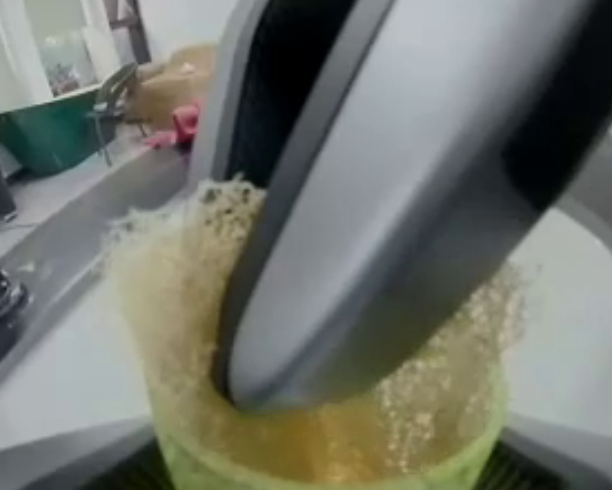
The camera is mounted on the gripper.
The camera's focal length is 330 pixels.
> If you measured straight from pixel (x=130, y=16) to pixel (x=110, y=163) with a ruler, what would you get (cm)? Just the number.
247.0
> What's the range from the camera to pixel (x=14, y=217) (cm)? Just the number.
191.2
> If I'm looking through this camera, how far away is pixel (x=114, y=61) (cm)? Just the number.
328.0
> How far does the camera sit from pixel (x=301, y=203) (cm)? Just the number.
5.0
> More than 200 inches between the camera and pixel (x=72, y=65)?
No.
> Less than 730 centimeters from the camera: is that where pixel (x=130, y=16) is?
Yes.
